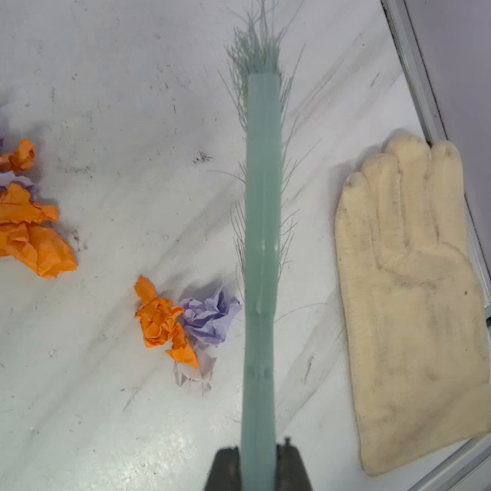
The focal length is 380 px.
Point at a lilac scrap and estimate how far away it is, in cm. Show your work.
Location: (209, 317)
Opposite edges: (207, 298), (221, 343)
Apparent size = √((221 − 207)² + (343 − 298)²) = 47 px
Actual size ≈ 3.2 cm
Distance from the camera = focal length × actual size / apparent size = 380 × 3.2 / 47 = 25.9 cm
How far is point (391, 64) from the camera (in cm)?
32.5
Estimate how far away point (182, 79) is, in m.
0.269
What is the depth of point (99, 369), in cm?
24.9
